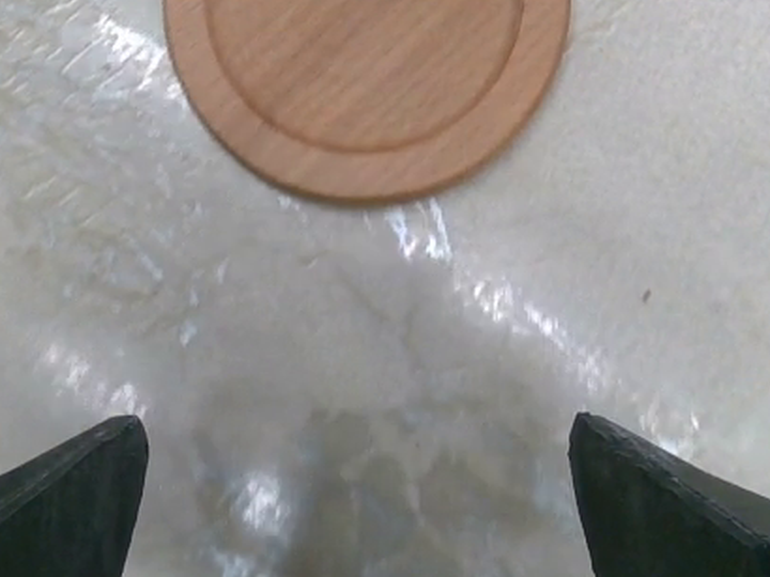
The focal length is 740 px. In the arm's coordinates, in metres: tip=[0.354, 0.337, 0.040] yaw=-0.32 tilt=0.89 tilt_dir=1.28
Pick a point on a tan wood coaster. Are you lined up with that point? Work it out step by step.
Tan wood coaster: pixel (367, 31)
Going straight down, the gripper lands at: (361, 422)
Gap right in the image ~ 0.002 m
Gap up in the image ~ 0.087 m
Image right, in the arm's axes = (cos(yaw), sin(yaw)) = (cos(-0.32), sin(-0.32)) = (0.949, -0.315)
Image up, in the arm's axes = (-sin(yaw), cos(yaw)) = (0.315, 0.949)
Move = gap right * image right + gap up * image up = 0.002 * (0.949, -0.315) + 0.087 * (0.315, 0.949) = (0.029, 0.082) m
Target = tip + move = (0.354, 0.337) + (0.029, 0.082) = (0.383, 0.419) m
Distance to move = sqrt(0.029**2 + 0.082**2) = 0.087 m
Lined up (within 0.02 m)? 0.087 >= 0.02, so no
